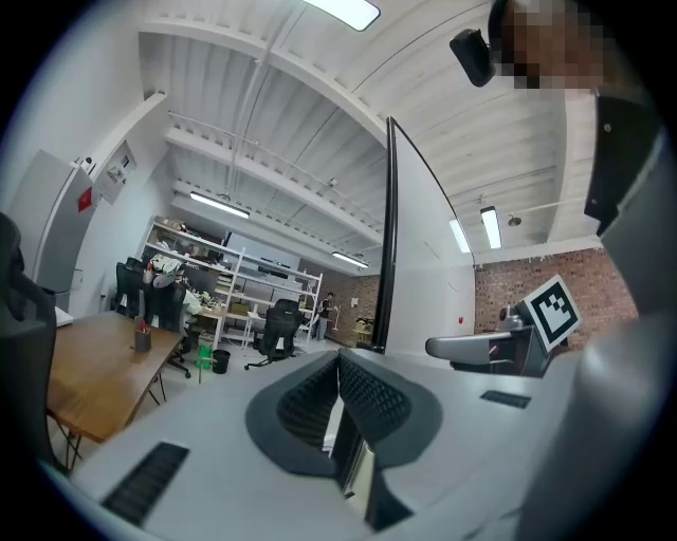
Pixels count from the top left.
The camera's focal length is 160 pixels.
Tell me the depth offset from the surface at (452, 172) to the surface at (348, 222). roughly 160 centimetres
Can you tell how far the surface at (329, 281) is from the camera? roughly 709 centimetres
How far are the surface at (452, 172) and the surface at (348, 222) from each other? roughly 227 centimetres
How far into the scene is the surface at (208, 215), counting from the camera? roughly 376 centimetres
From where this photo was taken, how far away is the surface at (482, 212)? roughly 189 centimetres
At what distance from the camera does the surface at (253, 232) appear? roughly 454 centimetres
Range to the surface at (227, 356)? roughly 205 centimetres
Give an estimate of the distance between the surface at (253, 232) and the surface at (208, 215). roughly 145 centimetres
